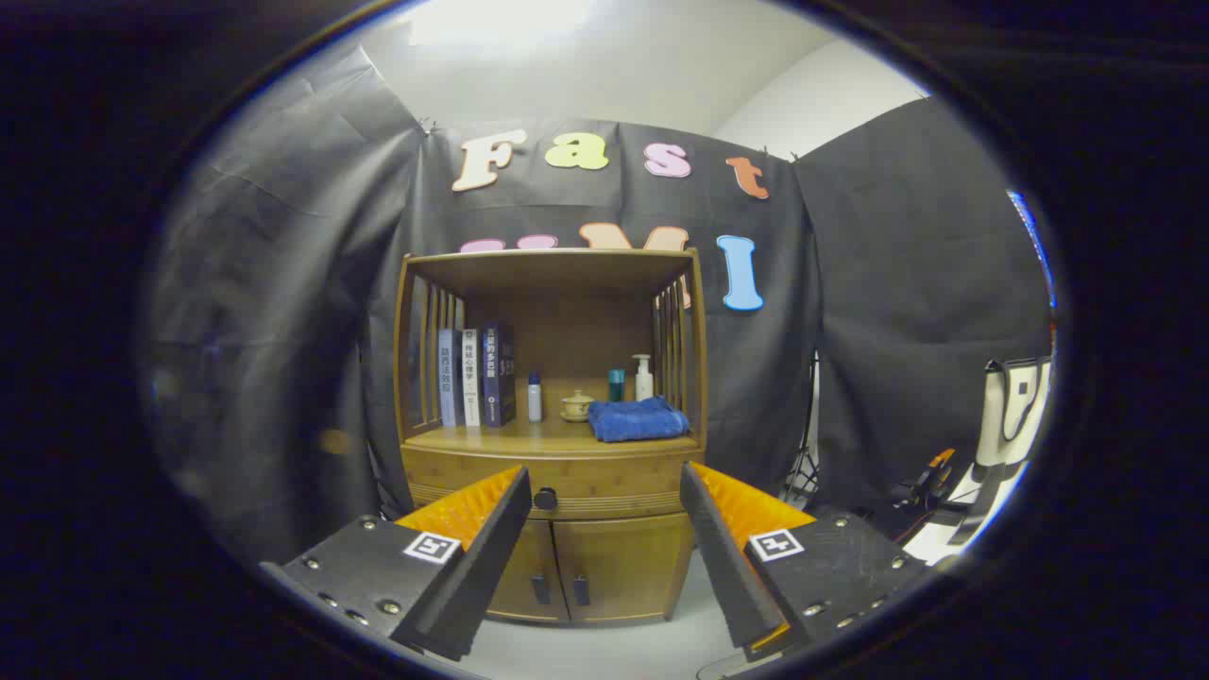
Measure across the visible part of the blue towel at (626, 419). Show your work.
Actual span ≈ 18.0 cm
Endpoints: (590, 422), (684, 415)
Apparent span = sqrt((684 - 590)^2 + (422 - 415)^2) = 94 px
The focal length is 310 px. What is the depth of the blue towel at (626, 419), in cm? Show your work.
Distance from the camera = focal length * actual span / apparent span = 310 * 18.0 / 94 = 59.4 cm
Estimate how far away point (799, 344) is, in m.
1.029
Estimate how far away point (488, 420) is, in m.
0.664
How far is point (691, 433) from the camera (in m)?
0.553
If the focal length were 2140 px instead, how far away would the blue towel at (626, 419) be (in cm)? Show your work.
Distance from the camera = focal length * actual span / apparent span = 2140 * 18.0 / 94 = 409.8 cm
